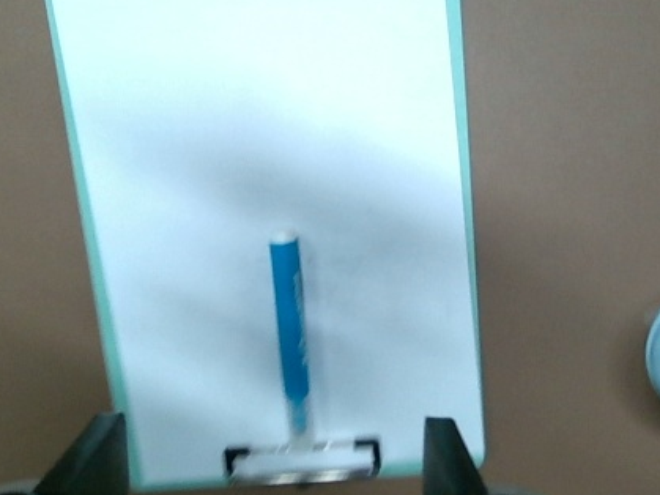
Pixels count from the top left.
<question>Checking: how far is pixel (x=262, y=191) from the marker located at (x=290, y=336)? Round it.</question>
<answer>8 centimeters</answer>
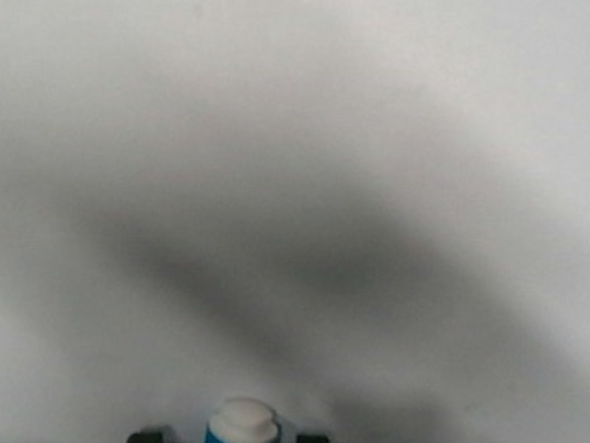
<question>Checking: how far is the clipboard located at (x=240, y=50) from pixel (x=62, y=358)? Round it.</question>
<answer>8 centimeters</answer>
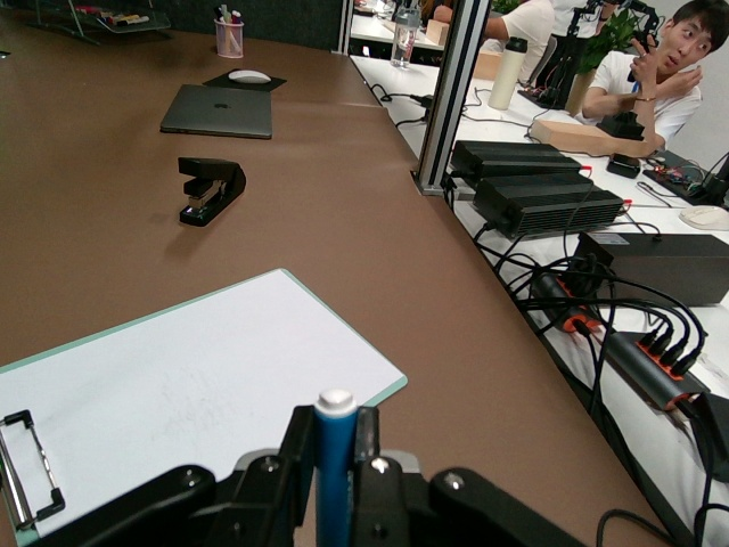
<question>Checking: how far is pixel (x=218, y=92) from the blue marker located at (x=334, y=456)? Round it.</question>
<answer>110 centimeters</answer>
